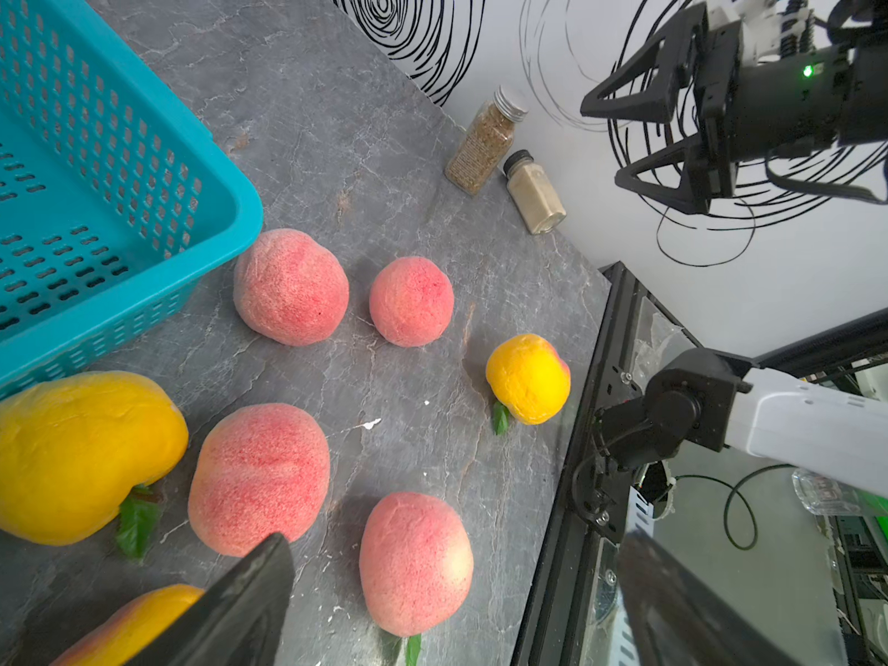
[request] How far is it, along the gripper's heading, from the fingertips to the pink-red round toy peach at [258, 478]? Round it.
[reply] 8 centimeters
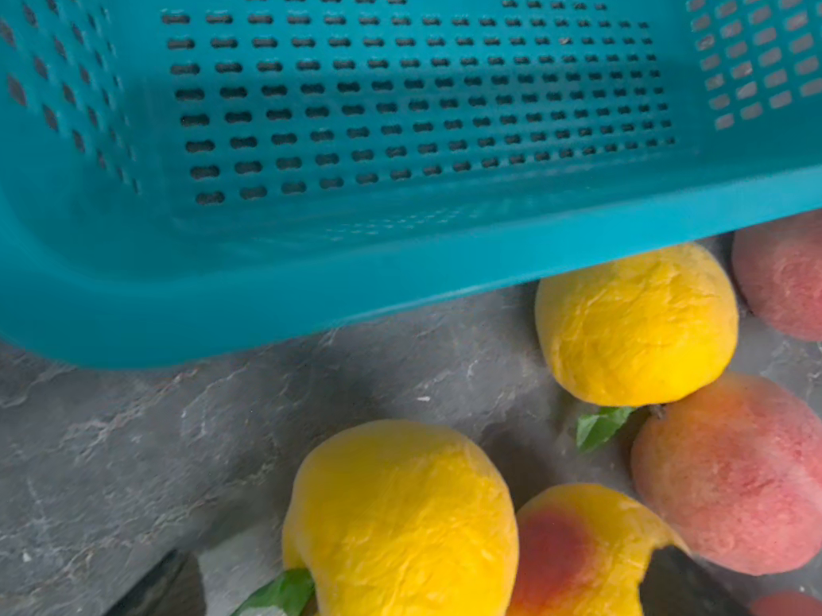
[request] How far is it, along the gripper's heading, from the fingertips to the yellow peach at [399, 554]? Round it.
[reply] 3 centimeters
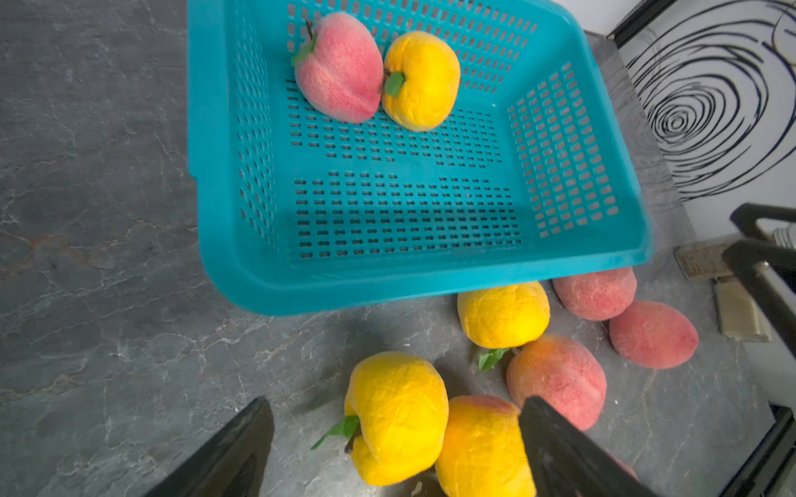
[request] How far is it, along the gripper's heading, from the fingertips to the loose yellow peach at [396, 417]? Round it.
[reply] 4 centimeters
